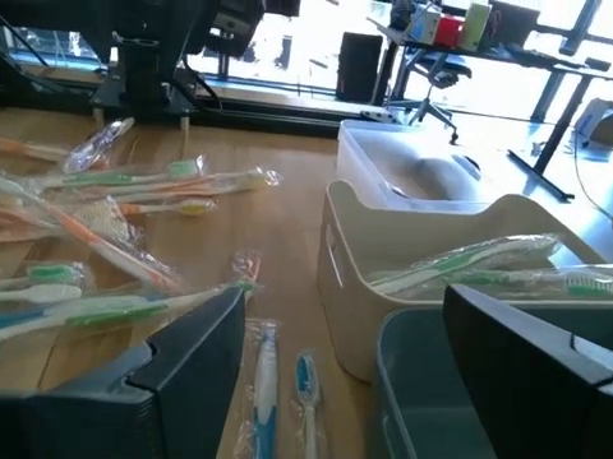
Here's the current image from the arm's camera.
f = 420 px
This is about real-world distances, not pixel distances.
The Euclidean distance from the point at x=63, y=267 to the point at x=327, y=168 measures 327 mm.
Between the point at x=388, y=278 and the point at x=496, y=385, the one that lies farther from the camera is the point at x=388, y=278.
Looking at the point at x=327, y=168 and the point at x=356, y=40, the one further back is the point at x=356, y=40.
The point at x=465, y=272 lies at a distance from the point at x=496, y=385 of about 240 mm.
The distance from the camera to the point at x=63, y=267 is 289 mm.
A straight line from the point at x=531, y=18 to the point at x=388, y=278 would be 2475 mm long.
